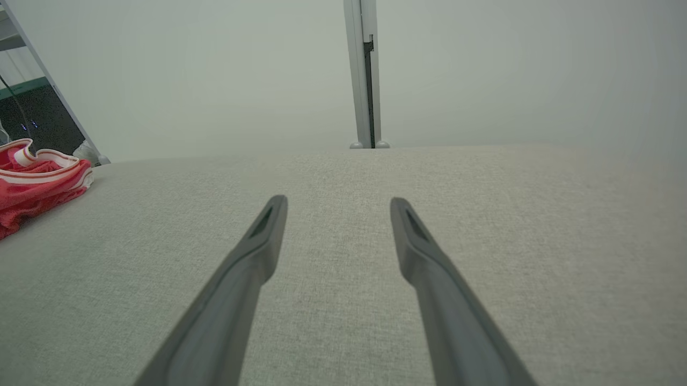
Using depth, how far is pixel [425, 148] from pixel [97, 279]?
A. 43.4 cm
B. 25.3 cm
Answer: A
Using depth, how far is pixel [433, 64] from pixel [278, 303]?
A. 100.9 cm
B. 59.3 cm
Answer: B
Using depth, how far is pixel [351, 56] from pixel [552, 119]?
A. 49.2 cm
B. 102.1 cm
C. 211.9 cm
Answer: A
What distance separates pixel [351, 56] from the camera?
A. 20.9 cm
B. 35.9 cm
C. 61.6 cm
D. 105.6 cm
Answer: C
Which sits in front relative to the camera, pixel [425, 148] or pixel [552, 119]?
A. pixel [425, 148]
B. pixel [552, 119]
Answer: A
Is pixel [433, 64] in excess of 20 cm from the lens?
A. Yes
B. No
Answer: A
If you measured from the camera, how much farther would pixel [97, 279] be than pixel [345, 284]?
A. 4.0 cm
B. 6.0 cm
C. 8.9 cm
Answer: A
